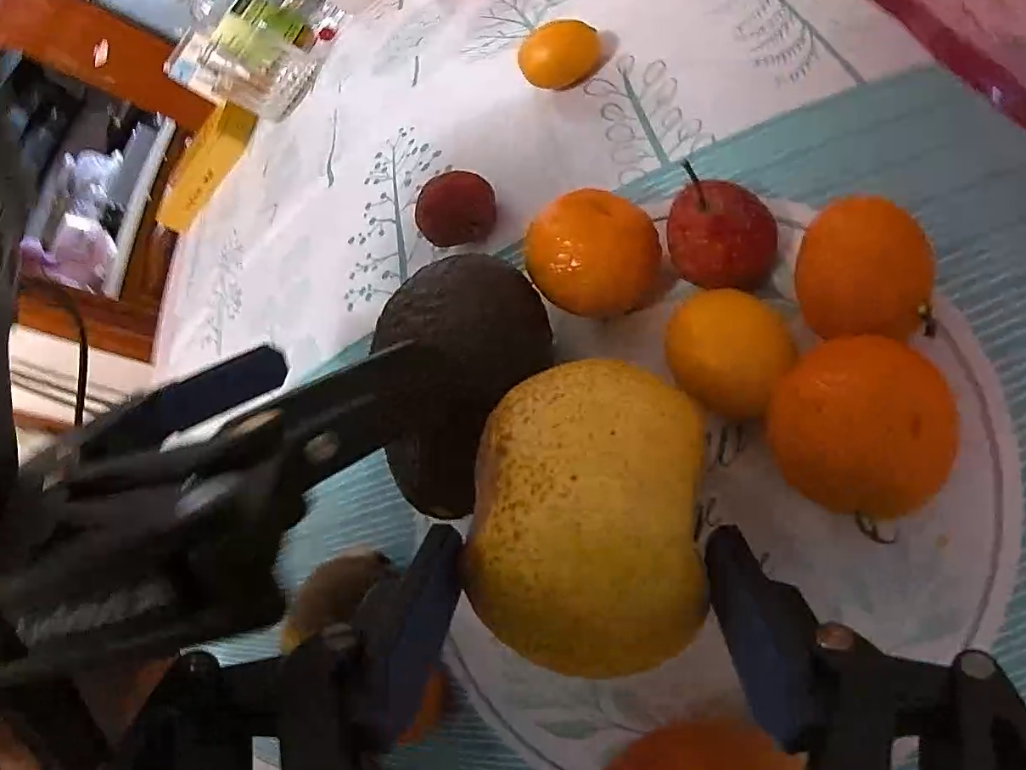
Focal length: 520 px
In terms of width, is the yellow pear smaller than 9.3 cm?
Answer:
Yes.
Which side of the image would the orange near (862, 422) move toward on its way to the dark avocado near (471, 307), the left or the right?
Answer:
Left.
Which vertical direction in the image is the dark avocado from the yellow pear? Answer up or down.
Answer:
Up.
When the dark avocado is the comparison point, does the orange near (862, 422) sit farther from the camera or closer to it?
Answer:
Closer.
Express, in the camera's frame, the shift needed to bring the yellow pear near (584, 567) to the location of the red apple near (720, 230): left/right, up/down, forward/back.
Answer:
4 cm to the right, 8 cm up, 3 cm forward.
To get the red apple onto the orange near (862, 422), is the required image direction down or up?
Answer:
Down.
